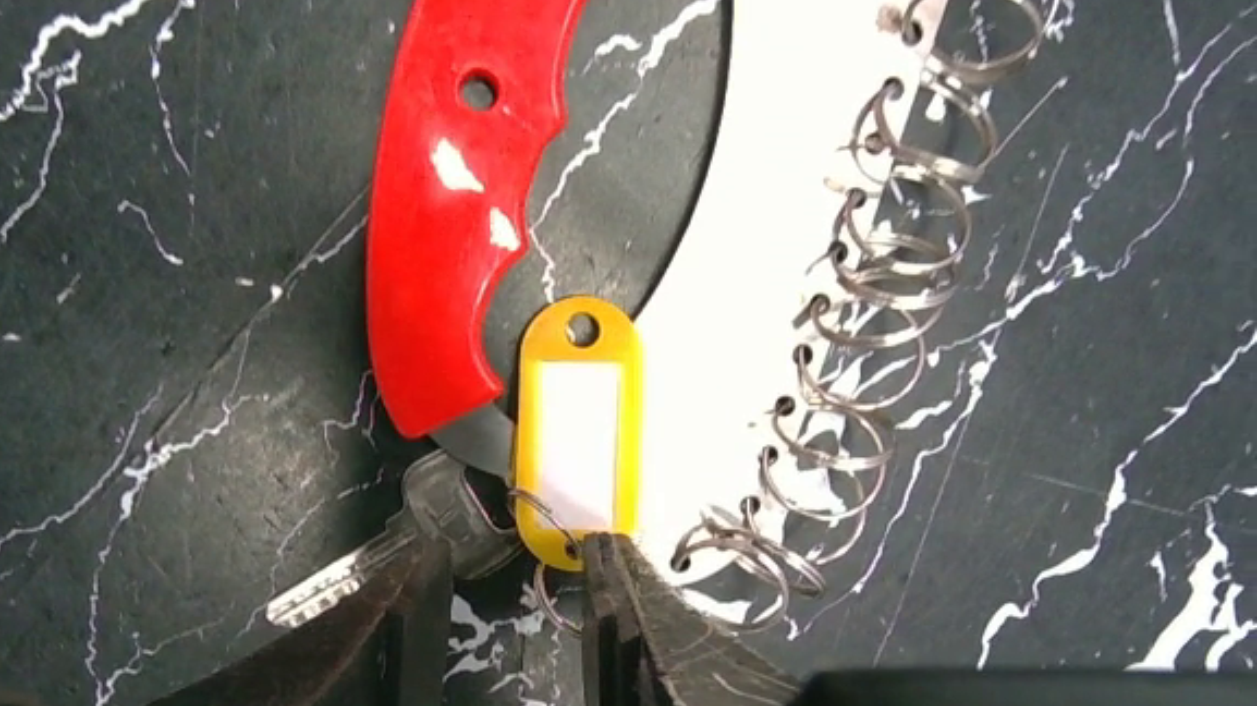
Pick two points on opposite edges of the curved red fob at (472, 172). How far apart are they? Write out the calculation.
Physical size ≈ 2.5 cm
Edges: (377, 149), (527, 185)
Size in pixels = √((527 - 377)² + (185 - 149)²) = 154 px
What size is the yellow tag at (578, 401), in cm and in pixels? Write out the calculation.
Physical size ≈ 4.9 cm
Edges: (573, 570), (582, 297)
Size in pixels = √((582 - 573)² + (570 - 297)²) = 273 px
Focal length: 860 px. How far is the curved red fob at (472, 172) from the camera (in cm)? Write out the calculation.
Depth = focal length · physical size / size in pixels = 860 · 2.5 / 154 = 14.0 cm
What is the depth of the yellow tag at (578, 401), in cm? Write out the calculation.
Depth = focal length · physical size / size in pixels = 860 · 4.9 / 273 = 15.4 cm
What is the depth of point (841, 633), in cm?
17.7
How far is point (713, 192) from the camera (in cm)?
15.4
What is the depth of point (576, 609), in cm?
16.8
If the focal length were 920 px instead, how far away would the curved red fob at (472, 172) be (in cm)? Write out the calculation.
Depth = focal length · physical size / size in pixels = 920 · 2.5 / 154 = 14.9 cm
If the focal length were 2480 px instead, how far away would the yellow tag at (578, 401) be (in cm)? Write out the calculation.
Depth = focal length · physical size / size in pixels = 2480 · 4.9 / 273 = 44.5 cm
